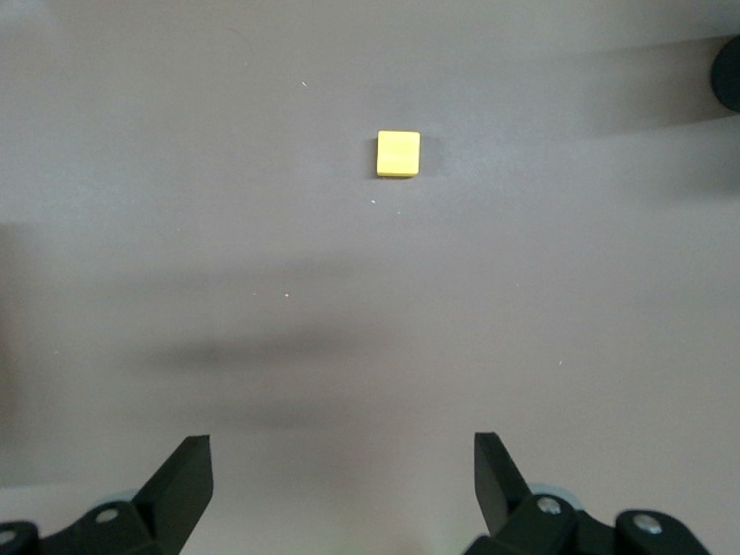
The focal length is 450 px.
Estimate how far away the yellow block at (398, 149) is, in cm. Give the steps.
Real span ≈ 5.3 cm
Opposite edges: (398, 131), (398, 176)
Span in the image = 176 − 131 = 45 px
Depth = focal length × real span / span in the image = 450 × 5.3 / 45 = 53.0 cm
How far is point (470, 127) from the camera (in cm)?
57.5
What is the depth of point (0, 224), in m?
0.606
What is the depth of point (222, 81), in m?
0.570
